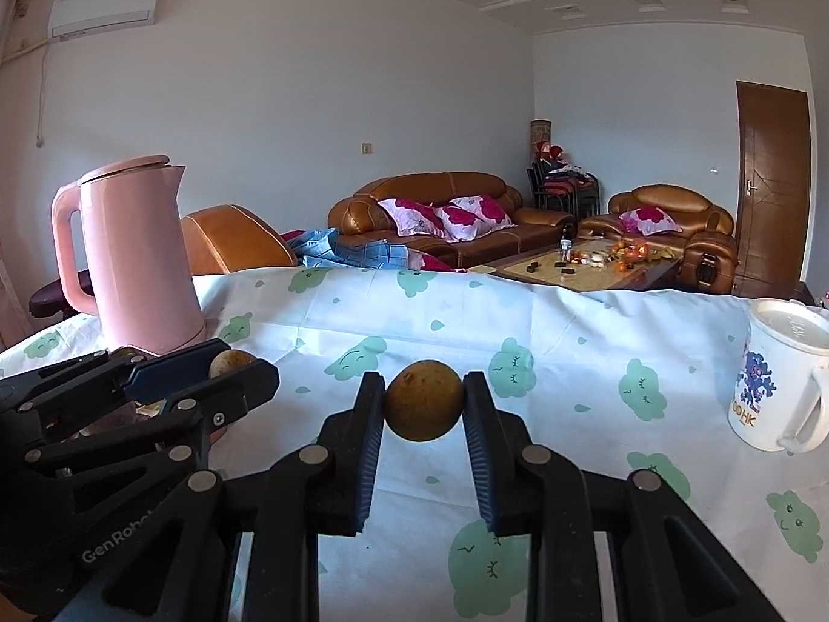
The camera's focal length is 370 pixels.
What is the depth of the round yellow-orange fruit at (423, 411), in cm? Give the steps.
Actual span ≈ 2.5 cm
Endpoints: (423, 360), (423, 441)
Span in the image = 441 − 360 = 81 px
Distance from the camera = focal length × actual span ÷ span in the image = 370 × 2.5 ÷ 81 = 11.4 cm
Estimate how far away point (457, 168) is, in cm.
354.3
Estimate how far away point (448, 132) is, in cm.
338.4
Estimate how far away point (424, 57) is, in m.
3.030
